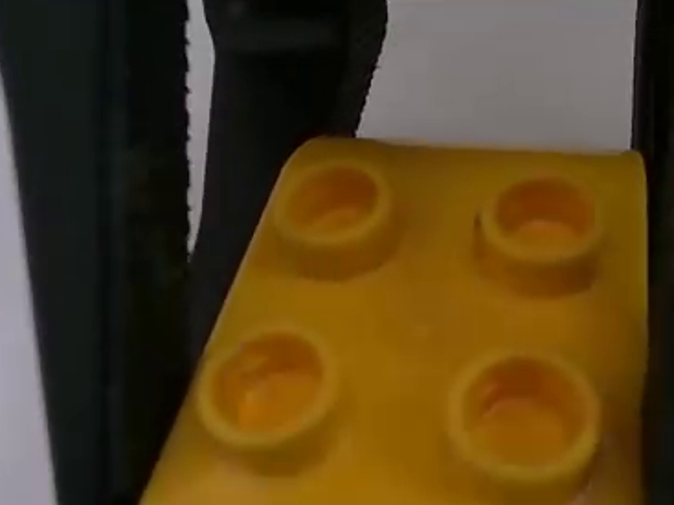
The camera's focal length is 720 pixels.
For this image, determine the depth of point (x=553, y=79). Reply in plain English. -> The camera is 0.165 m from point (x=553, y=79).
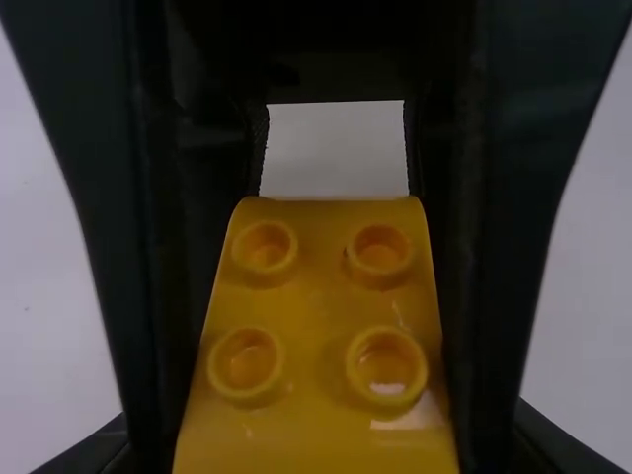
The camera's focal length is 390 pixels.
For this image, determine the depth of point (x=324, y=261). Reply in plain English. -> The camera is 0.060 m from point (x=324, y=261).
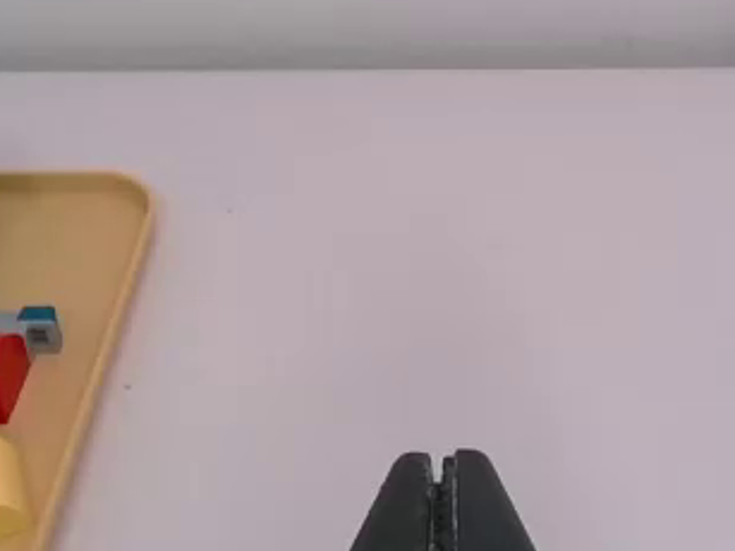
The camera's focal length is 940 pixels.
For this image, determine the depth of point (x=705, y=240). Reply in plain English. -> The camera is 0.426 m from point (x=705, y=240).
